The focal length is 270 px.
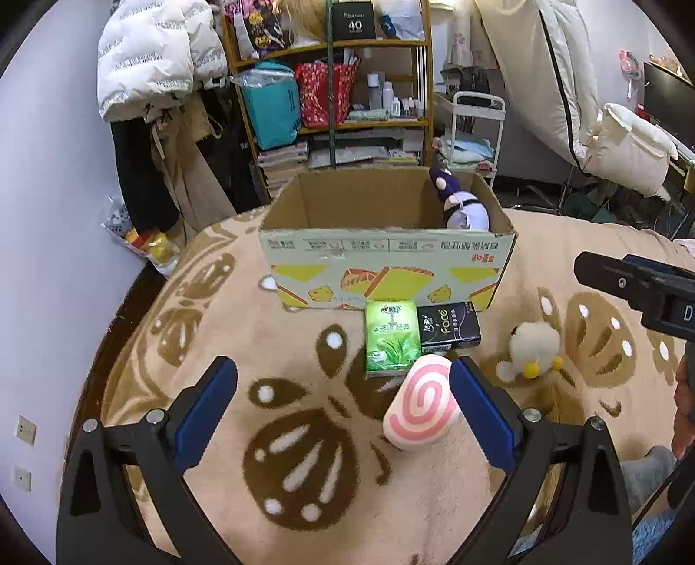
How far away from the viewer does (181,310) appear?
1.121 feet

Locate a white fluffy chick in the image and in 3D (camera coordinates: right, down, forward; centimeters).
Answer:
(532, 347), at (18.3, 6.2, 20.7)

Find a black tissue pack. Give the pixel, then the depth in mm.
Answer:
(449, 327), 251 mm

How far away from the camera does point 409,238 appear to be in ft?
0.72

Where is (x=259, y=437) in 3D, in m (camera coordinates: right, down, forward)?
(-0.079, 0.145, 0.214)

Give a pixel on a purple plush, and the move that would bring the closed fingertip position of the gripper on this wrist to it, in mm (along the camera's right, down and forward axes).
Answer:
(462, 208), offset (122, -111, 118)

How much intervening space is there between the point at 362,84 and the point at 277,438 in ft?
3.69

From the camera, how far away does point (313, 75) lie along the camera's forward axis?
69.9 centimetres

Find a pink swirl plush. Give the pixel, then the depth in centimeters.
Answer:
[421,401], 18.5 centimeters

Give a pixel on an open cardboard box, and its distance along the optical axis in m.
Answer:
(386, 270), 0.250 m

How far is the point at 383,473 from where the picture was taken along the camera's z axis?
189mm

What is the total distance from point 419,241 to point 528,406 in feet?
0.67

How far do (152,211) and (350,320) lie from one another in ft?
2.90

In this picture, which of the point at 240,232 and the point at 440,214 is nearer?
the point at 440,214

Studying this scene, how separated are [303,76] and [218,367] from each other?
0.96 m

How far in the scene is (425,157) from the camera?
0.95 metres

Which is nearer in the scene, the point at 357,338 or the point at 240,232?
the point at 357,338

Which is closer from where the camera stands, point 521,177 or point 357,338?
point 357,338

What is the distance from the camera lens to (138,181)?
0.67 meters

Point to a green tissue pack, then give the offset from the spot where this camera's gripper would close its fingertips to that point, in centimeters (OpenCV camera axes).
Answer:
[388, 337], offset (4.2, 1.6, 11.6)

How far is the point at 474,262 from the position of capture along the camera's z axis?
0.23 m

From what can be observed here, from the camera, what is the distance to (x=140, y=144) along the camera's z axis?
1.993 ft

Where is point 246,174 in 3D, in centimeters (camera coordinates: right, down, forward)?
(-40.7, -45.1, 100.1)
